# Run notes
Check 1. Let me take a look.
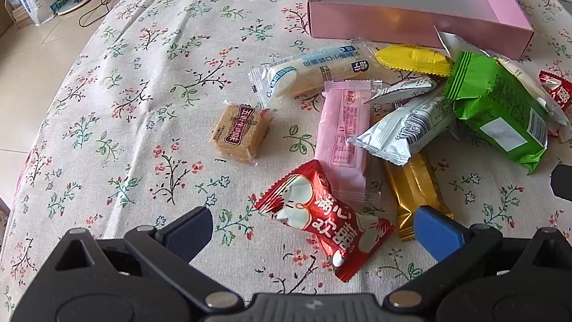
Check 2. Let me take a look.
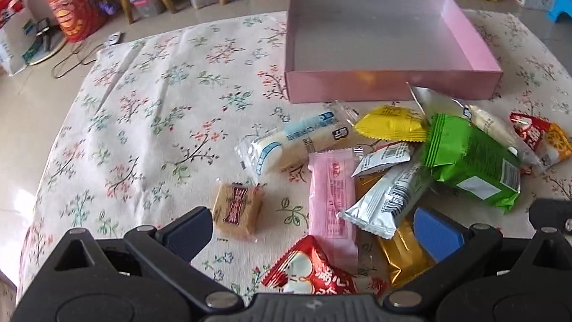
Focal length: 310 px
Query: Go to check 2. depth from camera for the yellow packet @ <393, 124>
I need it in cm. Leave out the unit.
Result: 24.8
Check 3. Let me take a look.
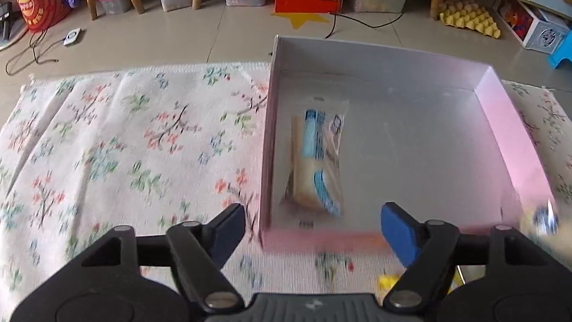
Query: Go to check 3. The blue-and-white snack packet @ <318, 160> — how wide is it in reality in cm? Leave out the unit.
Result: 3.6
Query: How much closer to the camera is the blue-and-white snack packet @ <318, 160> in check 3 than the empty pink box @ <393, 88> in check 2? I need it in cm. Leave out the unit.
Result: 9.5
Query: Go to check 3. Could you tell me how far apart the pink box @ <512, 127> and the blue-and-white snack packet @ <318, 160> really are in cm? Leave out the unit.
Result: 21.2
